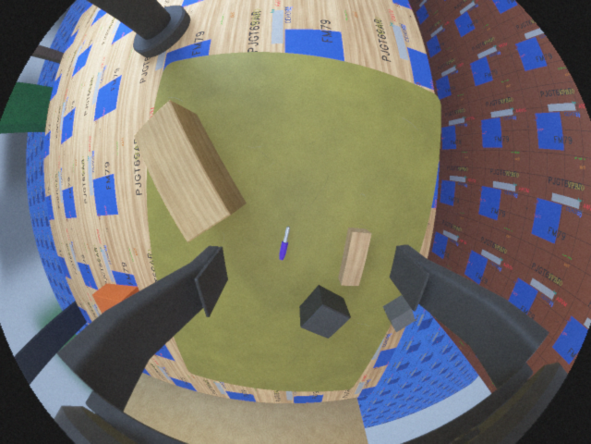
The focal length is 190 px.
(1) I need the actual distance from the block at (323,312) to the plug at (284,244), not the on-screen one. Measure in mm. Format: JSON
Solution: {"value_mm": 84}
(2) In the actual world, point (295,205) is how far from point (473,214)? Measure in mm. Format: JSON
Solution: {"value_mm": 579}
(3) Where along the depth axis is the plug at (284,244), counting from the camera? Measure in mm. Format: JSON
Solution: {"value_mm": 205}
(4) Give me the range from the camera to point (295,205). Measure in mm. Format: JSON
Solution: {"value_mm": 202}
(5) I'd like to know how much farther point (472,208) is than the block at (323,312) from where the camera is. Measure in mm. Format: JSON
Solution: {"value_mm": 228}
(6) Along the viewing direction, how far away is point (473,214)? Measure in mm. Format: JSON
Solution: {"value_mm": 414}
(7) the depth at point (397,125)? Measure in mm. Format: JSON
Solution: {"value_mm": 179}
